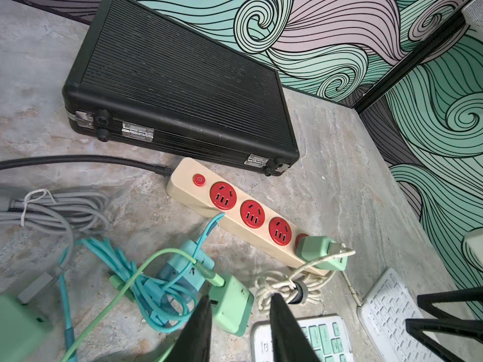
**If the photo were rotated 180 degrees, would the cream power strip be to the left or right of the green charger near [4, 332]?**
left

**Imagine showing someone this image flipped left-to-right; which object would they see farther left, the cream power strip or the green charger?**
the cream power strip

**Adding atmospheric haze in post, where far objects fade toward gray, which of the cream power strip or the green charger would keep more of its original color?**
the green charger

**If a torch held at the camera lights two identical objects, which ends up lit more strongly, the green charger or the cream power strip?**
the green charger

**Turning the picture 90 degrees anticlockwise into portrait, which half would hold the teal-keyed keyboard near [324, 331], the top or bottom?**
top

